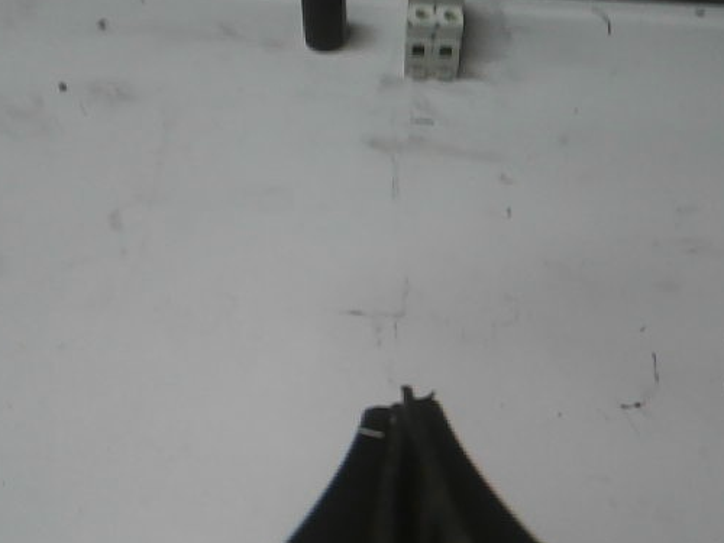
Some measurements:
(1) What distance is the spot at (230, 259) from the camera at? Tell me briefly.
Solution: Maybe 39.2 cm.
(2) More than 90 cm between the camera and the spot at (485, 47)?
Solution: no
(3) What depth would a depth sensor at the camera report for the spot at (391, 5)? Tell me briefly.
Solution: 52.1 cm from the camera.
(4) delta depth the spot at (191, 203) vs the spot at (325, 478)? Tell me briefly.
Solution: About 9.5 cm further away.
(5) In this photo, does the spot at (501, 539) lie less than 3.4 cm from the point the shot was taken from?
Solution: no
